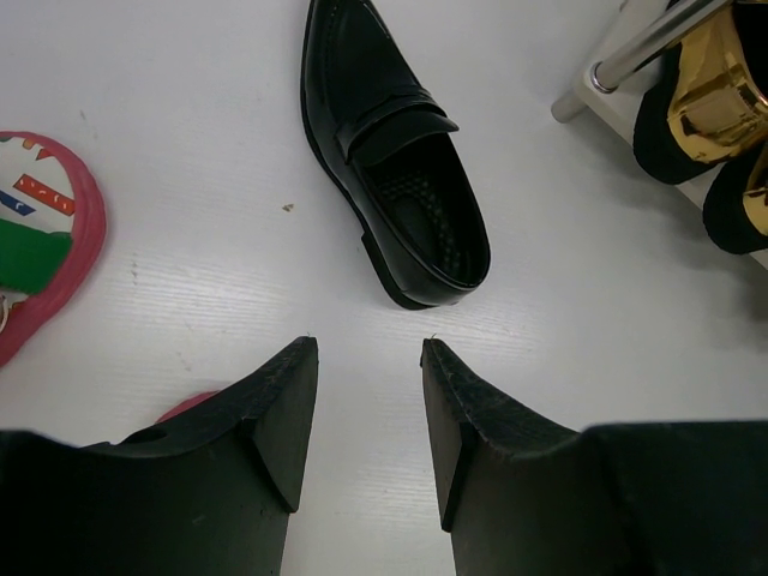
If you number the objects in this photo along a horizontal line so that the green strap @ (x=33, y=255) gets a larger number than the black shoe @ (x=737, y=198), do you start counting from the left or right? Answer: right
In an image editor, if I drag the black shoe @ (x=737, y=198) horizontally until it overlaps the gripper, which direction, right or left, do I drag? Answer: left
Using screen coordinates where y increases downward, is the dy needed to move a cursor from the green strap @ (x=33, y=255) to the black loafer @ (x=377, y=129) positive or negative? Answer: negative
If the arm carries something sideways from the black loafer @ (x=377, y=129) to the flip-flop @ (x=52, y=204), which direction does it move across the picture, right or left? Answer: left
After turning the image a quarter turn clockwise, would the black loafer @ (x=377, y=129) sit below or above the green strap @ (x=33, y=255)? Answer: below
